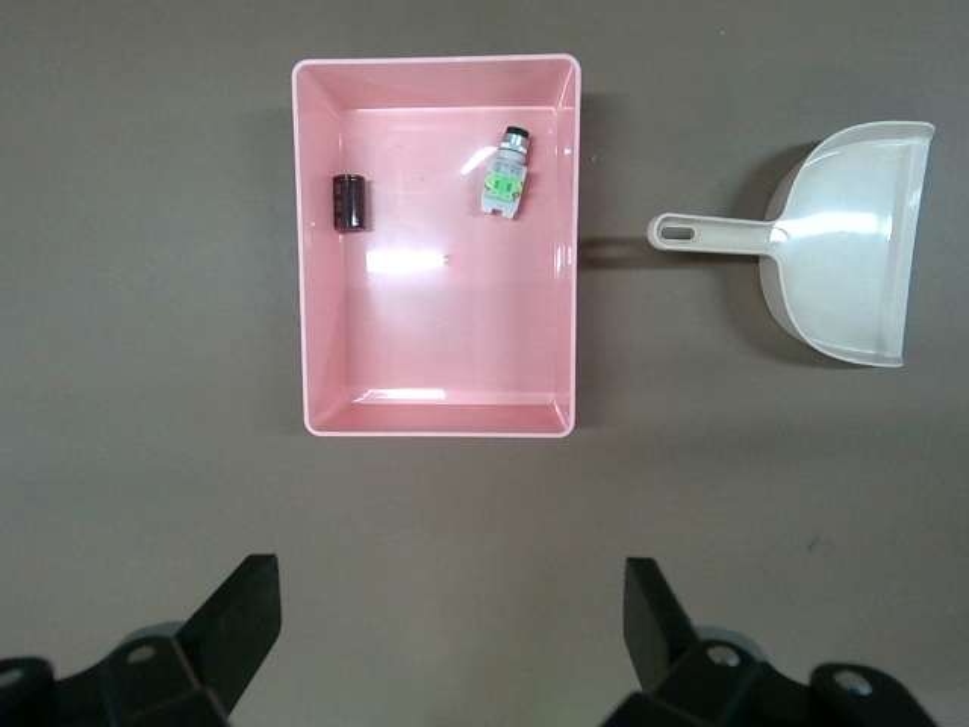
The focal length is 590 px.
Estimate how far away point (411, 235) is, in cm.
59.9
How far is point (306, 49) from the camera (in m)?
0.581
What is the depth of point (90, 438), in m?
0.634
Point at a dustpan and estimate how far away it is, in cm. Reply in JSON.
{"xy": [836, 243], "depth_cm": 58.6}
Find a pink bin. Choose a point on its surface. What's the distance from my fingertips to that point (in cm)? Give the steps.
Where the fingertips would meet: at (452, 591), depth ≈ 16.4 cm
Pink bin: at (439, 311), depth ≈ 60.8 cm
Ahead = object depth - fingertip depth = 60.8 - 16.4 = 44.4 cm
Right of the fingertips ≈ -4.1 cm
Down from the fingertips ≈ -12.3 cm
Distance = √(ahead² + right² + down²) = √(44.4² + (-4.1)² + (-12.3)²) = 46.3 cm
